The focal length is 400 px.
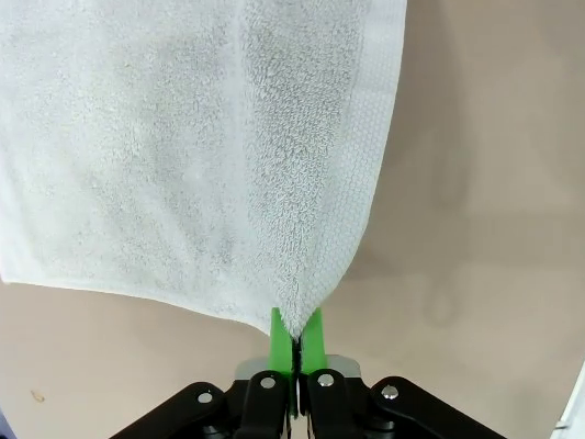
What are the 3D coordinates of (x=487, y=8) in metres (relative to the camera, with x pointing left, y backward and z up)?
(-0.105, -0.176, 0.114)

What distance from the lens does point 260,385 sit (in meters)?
0.102

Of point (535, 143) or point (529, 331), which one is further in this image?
point (529, 331)

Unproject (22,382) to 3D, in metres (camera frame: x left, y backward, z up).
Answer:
(0.288, -0.330, -0.172)

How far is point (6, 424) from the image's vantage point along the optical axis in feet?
6.084

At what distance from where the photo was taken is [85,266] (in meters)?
0.264

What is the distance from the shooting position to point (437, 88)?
0.194 metres

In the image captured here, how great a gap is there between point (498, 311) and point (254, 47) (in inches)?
8.29

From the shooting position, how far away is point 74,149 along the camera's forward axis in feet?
0.781

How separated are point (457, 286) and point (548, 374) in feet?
0.368

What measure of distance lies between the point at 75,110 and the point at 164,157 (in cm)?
7.5

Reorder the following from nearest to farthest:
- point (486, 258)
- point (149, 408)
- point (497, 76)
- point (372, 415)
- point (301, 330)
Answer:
point (372, 415)
point (301, 330)
point (497, 76)
point (486, 258)
point (149, 408)

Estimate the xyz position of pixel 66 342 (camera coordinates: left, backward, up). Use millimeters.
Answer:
(195, -294, -105)

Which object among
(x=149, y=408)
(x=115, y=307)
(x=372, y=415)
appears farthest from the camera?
(x=149, y=408)

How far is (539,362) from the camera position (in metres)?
0.230

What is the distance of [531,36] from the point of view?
17.5cm

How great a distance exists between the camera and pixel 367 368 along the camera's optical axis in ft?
0.823

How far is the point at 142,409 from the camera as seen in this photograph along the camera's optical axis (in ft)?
0.988

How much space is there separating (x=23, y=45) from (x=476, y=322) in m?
0.364

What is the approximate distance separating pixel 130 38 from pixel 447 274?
23.7 centimetres

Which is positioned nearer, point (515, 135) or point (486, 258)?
point (515, 135)

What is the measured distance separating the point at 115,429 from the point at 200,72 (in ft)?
1.066

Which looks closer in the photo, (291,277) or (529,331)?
(291,277)
